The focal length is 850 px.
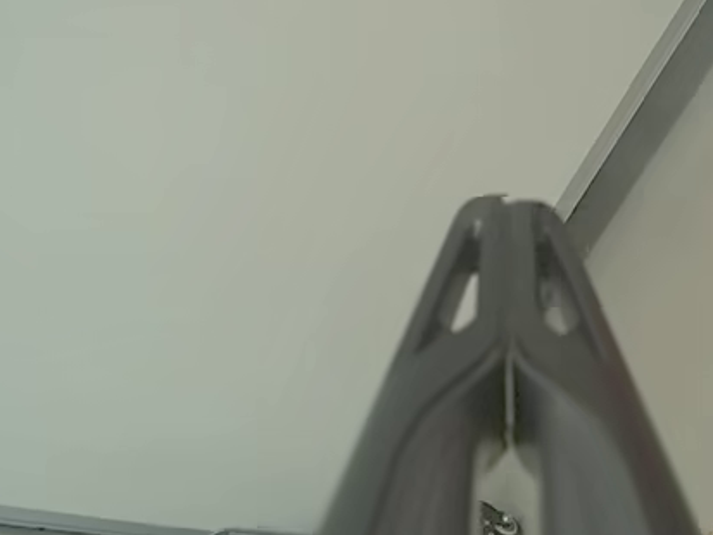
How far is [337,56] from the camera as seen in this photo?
2.231 feet

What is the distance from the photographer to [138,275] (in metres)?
0.796

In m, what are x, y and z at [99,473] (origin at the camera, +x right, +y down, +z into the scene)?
(-0.257, 0.206, 0.942)

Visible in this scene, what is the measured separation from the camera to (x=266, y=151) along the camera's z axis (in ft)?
2.391

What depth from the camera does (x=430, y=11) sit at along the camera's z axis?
662mm

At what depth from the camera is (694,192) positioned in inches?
28.74

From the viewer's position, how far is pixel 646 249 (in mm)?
776

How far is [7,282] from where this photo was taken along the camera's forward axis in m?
0.786

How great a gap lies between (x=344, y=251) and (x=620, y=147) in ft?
1.004

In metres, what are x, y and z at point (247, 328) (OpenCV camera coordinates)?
(-0.101, 0.056, 0.848)

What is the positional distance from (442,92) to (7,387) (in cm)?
49.3

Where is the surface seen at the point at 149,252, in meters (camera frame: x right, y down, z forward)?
(-0.179, -0.015, 0.783)

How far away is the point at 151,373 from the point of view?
2.846 feet

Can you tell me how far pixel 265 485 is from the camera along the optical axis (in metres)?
0.986

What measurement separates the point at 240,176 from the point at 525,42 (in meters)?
0.268
